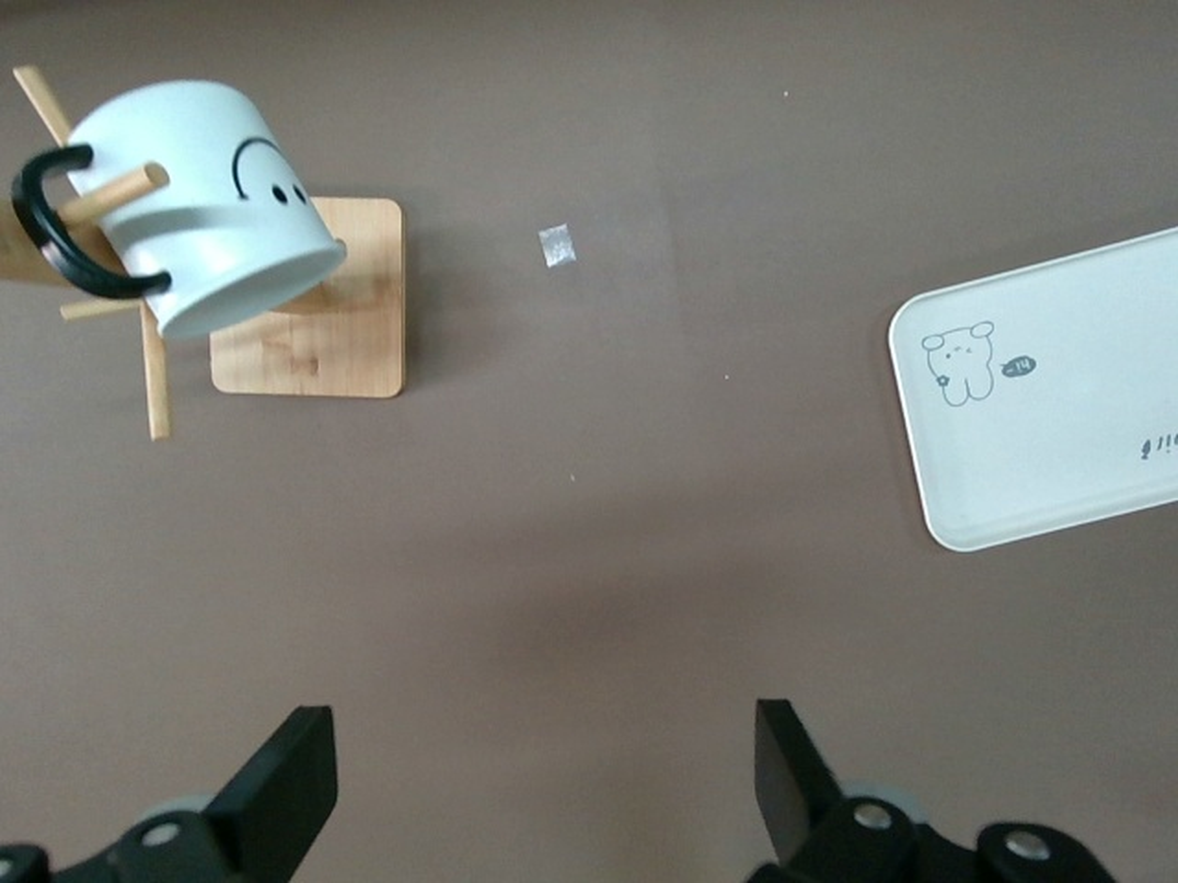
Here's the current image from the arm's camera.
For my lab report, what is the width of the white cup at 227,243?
11.1 centimetres.

